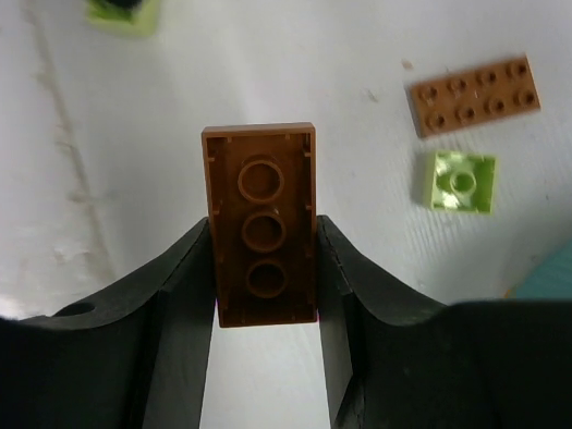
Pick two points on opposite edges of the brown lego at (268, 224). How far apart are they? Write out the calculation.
True span ≈ 3.1 cm
Edges: (210, 227), (315, 222)
Apparent span = √((315 − 210)² + (227 − 222)²) = 105 px
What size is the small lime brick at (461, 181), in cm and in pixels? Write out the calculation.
True span ≈ 3.3 cm
Edges: (426, 178), (494, 184)
Apparent span = √((494 − 426)² + (184 − 178)²) = 68 px
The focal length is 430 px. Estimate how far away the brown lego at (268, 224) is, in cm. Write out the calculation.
Depth = focal length × true span ÷ apparent span = 430 × 3.1 ÷ 105 = 12.7 cm
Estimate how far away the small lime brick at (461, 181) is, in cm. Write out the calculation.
Depth = focal length × true span ÷ apparent span = 430 × 3.3 ÷ 68 = 20.9 cm
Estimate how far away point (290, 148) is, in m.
0.12
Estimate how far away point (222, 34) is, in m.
0.26
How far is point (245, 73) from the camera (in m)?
0.26
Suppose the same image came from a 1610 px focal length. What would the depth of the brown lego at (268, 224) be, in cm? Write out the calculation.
Depth = focal length × true span ÷ apparent span = 1610 × 3.1 ÷ 105 = 47.5 cm
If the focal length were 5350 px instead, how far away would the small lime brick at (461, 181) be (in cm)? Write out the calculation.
Depth = focal length × true span ÷ apparent span = 5350 × 3.3 ÷ 68 = 259.6 cm
